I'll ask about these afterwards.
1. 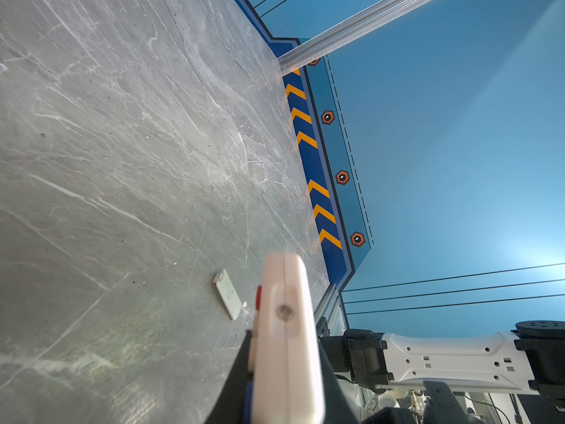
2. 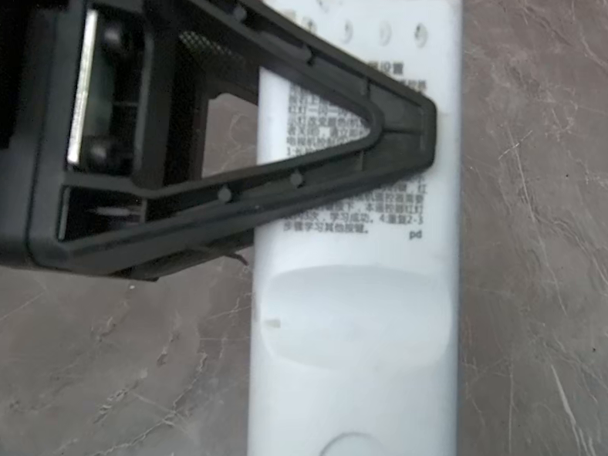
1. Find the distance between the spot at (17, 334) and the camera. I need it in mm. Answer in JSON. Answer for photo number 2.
{"result_mm": 332}
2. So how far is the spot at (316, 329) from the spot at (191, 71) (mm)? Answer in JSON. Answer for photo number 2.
{"result_mm": 69}
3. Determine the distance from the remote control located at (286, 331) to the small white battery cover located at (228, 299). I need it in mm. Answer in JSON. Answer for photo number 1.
{"result_mm": 252}
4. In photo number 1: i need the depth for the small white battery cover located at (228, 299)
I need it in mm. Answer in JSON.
{"result_mm": 292}
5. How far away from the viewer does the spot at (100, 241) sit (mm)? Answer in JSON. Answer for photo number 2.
{"result_mm": 100}
